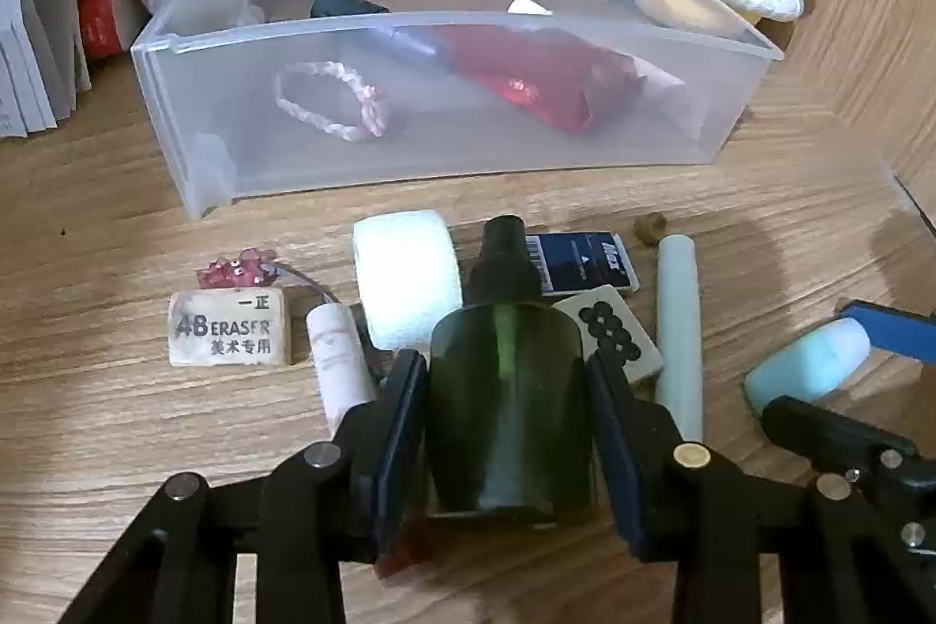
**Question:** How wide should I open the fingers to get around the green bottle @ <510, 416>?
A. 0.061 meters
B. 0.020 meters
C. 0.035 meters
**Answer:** C

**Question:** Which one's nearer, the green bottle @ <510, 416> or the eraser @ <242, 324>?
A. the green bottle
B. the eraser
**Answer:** A

